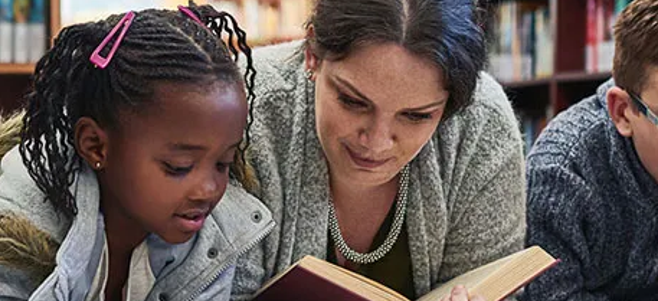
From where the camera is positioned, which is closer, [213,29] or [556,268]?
[213,29]

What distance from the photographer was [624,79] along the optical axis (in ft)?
5.61

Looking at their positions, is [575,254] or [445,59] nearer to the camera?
[445,59]

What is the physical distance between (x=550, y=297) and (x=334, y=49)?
0.57 meters

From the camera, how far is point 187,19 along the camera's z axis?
1.35 metres

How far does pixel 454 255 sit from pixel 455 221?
0.17 feet

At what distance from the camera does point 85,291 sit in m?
1.31

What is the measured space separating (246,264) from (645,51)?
66 cm

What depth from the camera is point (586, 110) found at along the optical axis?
1829 millimetres

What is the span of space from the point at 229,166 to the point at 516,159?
1.48ft

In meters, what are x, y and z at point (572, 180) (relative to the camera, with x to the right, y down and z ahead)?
(0.37, 0.05, 1.73)

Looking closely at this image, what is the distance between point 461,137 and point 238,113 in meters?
0.46

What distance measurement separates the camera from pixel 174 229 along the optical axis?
1.29m

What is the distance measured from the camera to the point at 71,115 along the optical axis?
1.30 meters

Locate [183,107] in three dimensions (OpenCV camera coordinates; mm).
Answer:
(-160, -47, 1242)

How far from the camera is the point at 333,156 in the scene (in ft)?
4.96

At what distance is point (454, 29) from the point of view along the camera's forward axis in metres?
1.42

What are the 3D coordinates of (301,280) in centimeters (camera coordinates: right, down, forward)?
(-3, 15, 130)

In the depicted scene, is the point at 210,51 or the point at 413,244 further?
the point at 413,244

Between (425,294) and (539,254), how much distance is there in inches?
11.4

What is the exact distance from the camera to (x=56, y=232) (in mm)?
1282
